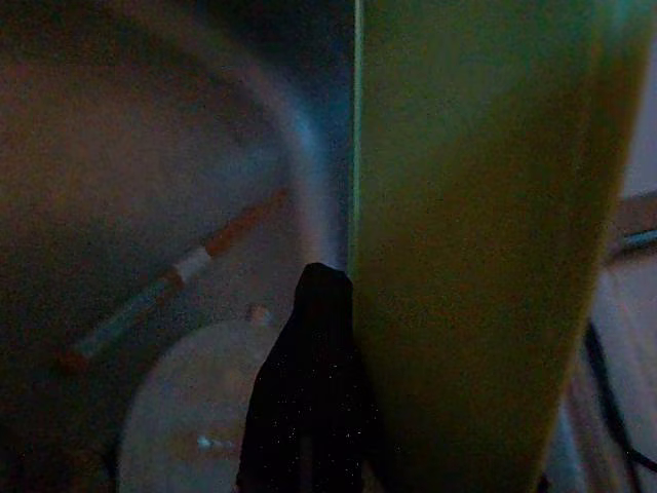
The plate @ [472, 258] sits 6 centimeters from the camera.
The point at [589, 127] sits 5 centimeters from the camera.
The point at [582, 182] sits 5 centimeters from the camera.
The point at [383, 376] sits 7 centimeters from the camera.
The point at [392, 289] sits 6 centimeters from the camera.
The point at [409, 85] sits 6 centimeters from the camera.
